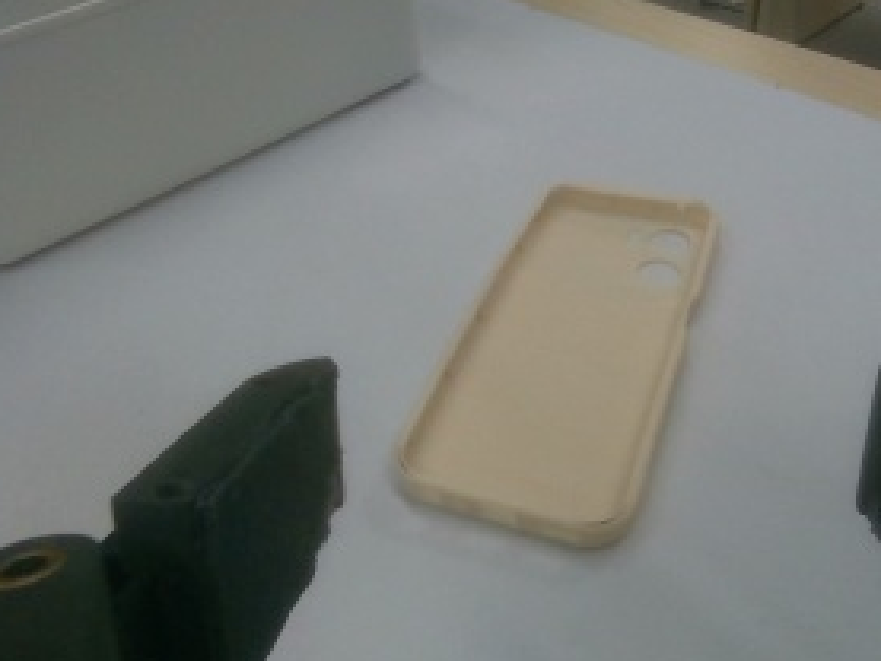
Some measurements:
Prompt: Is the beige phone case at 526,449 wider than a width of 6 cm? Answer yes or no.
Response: yes

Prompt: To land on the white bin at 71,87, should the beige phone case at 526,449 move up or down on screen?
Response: up

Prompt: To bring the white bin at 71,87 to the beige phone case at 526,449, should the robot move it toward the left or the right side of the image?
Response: right

